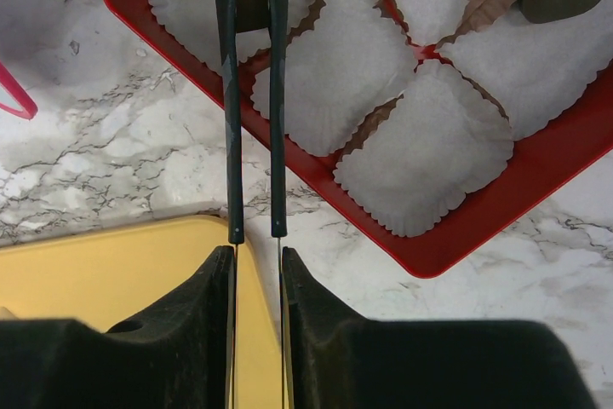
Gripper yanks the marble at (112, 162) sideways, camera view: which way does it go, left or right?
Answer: right
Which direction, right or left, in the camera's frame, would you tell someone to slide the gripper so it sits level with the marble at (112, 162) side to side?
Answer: left
